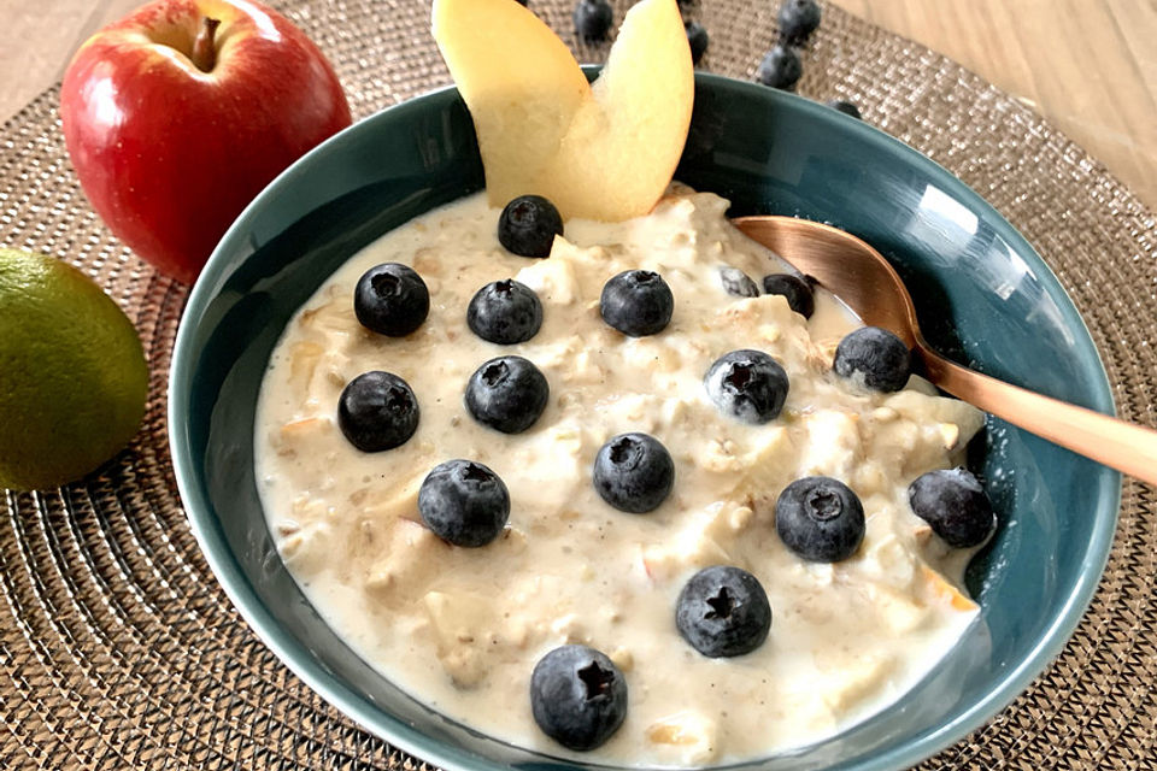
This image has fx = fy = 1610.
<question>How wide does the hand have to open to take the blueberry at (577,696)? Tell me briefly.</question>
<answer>14 millimetres</answer>
